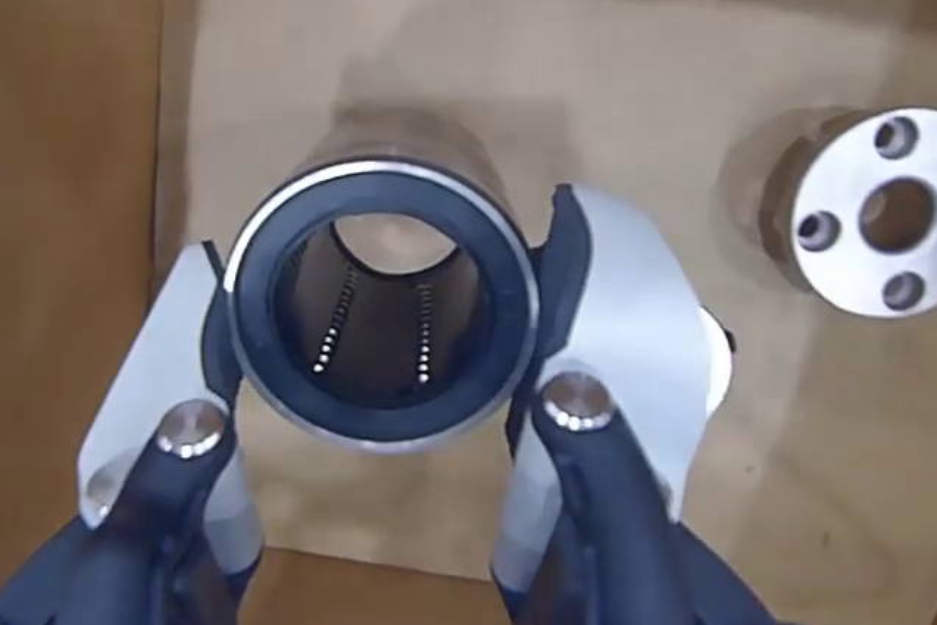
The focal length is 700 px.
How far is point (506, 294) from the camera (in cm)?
9.9
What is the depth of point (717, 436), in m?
0.225
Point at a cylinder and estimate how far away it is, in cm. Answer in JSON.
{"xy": [341, 327], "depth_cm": 13.5}
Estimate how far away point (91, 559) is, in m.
0.071
